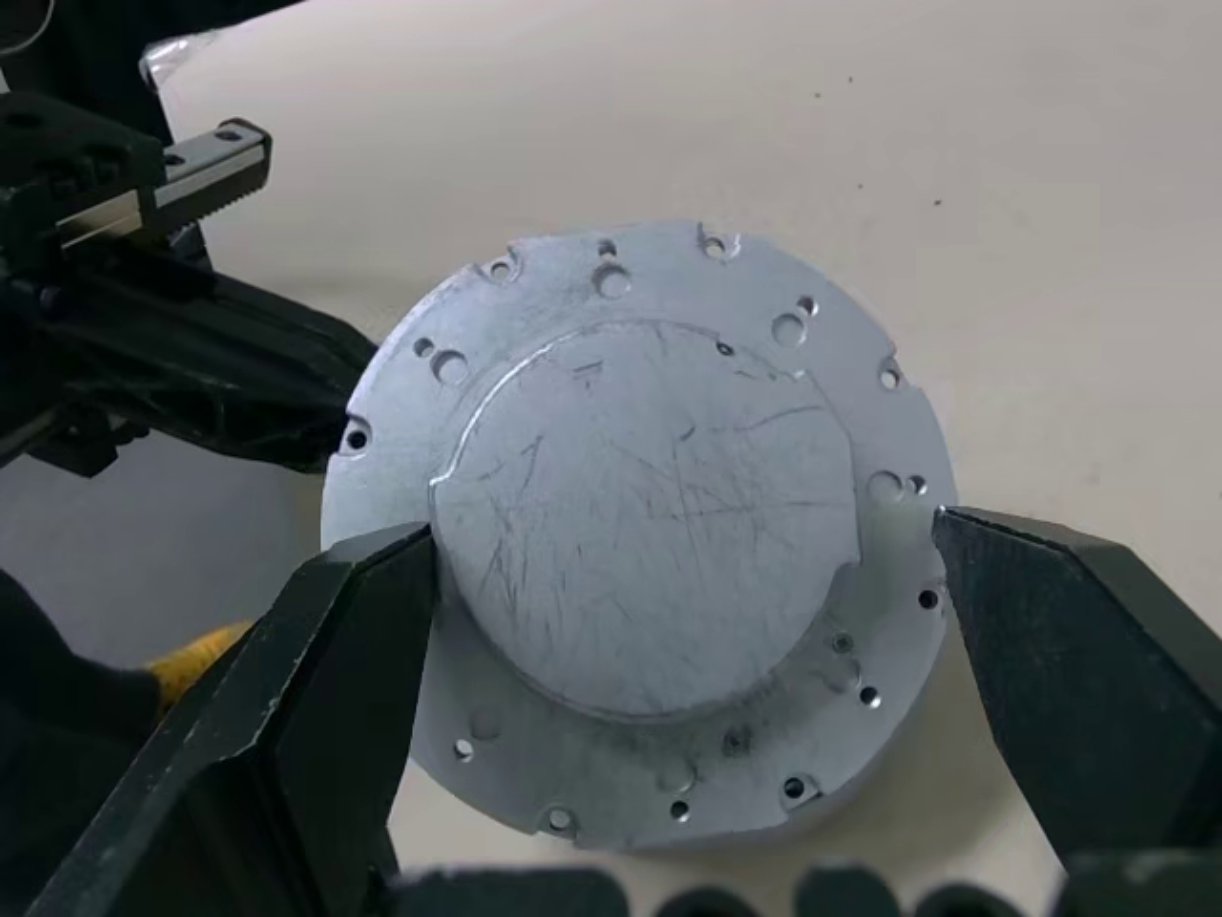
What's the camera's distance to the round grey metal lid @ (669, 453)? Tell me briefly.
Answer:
The distance between the lens and the round grey metal lid @ (669, 453) is 9.7 cm.
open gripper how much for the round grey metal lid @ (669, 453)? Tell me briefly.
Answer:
Side to side, the width of the round grey metal lid @ (669, 453) is about 7.0 cm.
